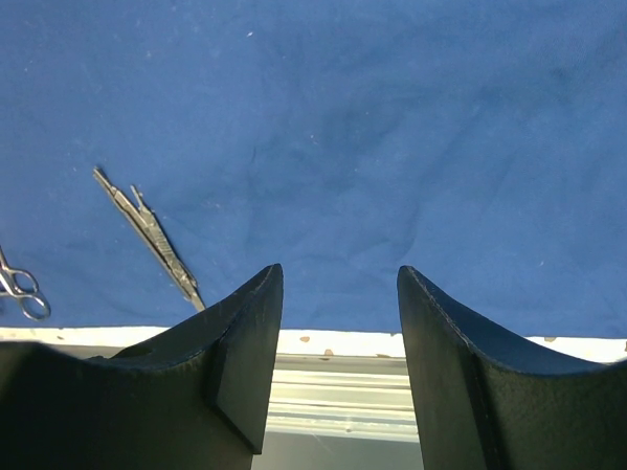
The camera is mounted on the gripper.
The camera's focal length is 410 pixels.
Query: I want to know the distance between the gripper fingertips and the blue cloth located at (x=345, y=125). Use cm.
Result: 12.9
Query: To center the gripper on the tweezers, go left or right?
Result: left
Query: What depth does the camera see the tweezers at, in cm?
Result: 30.8
